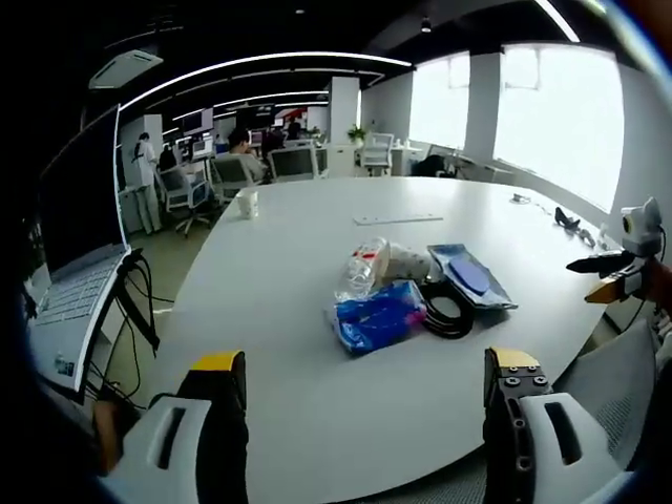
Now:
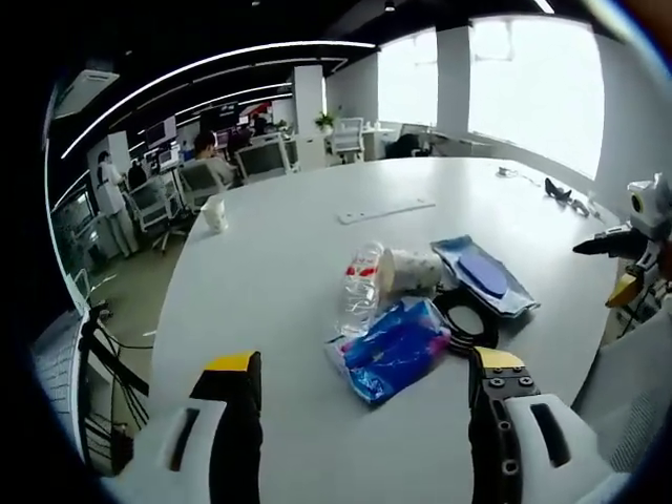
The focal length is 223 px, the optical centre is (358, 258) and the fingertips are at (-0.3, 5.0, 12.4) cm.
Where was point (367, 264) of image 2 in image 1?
[369, 251]
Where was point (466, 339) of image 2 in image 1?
[444, 321]
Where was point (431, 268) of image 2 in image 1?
[420, 261]
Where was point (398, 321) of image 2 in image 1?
[385, 295]
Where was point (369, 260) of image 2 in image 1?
[371, 249]
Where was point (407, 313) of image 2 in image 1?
[394, 290]
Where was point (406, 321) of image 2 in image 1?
[392, 297]
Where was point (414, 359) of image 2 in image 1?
[392, 324]
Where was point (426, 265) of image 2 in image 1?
[417, 258]
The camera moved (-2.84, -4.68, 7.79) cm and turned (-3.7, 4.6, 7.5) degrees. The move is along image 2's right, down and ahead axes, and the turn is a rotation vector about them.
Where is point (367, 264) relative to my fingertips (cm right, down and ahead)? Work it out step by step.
In image 1: (369, 251)
Lens distortion: small
Without the rotation = (369, 251) rotated by (3.7, -4.6, -7.5) degrees = (349, 236)
Parallax in y = 236 - 264 = -28 px
Pixels from centre = 236 - 258 = -22 px
Depth = (focal length × move down - pixels from centre × move ahead) / parallax = (223 × (-4.68) - (-22) × 7.79) / (-28) = (-1043.64 - (-171.38)) / (-28) = -872.26 / (-28) = 31.2 cm
Right of the camera ≈ 1.4 cm
Down from the camera ≈ 0.8 cm
Offset = (right, down, depth) - fingertips = (1.4, 0.8, 31.2) - (-0.3, 5.0, 12.4) = (1.7, -4.2, 18.8) cm
If I closed now, would that point be between the fingertips? no
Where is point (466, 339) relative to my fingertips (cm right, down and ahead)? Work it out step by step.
In image 1: (444, 321)
Lens distortion: too large to triangulate
Depth ≈ 24.6 cm
Right of the camera ≈ 13.8 cm
Down from the camera ≈ 10.3 cm
Offset = (right, down, depth) - fingertips = (13.8, 10.3, 24.6) - (-0.3, 5.0, 12.4) = (14.1, 5.3, 12.2) cm
If I closed now, would that point be between the fingertips? no
